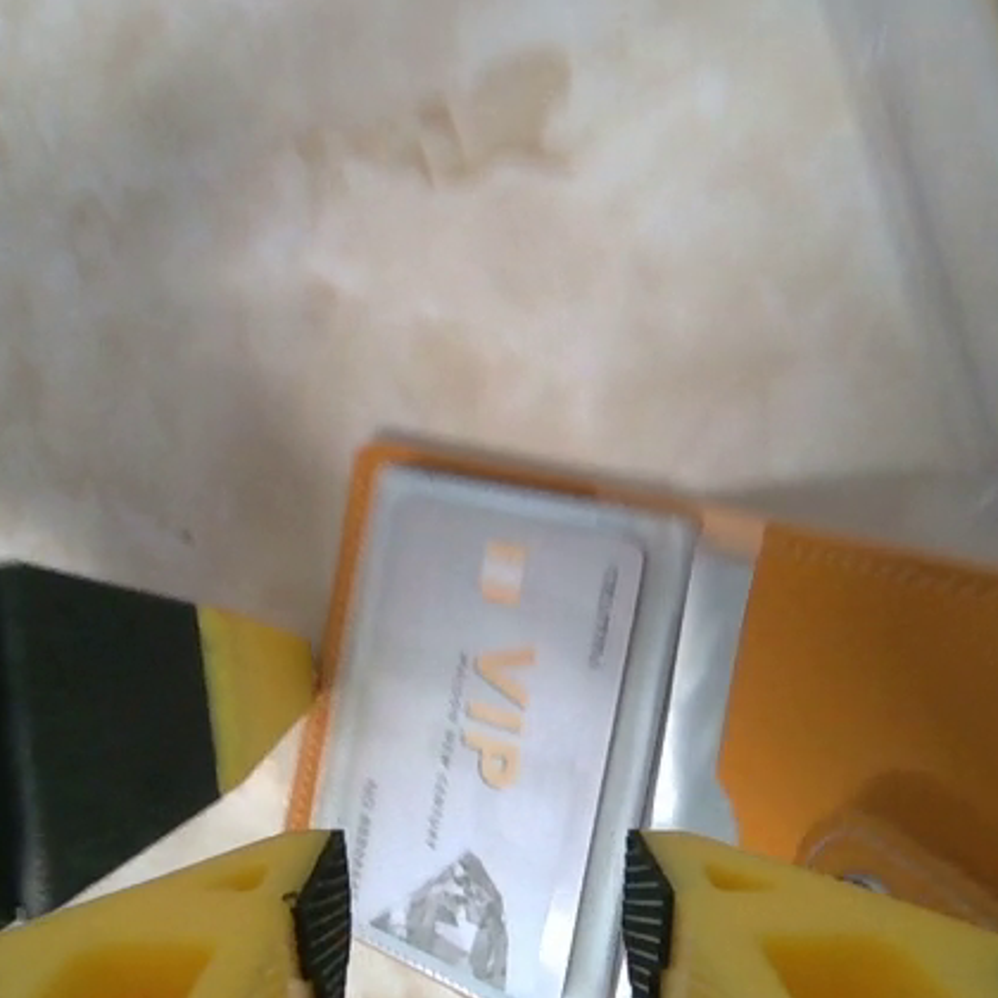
What is the depth value of the pale VIP credit card at <495, 607>?
Answer:
The camera is 0.178 m from the pale VIP credit card at <495, 607>.
Work out how long the pale VIP credit card at <495, 607> is.
Answer:
It comes to about 0.094 m.
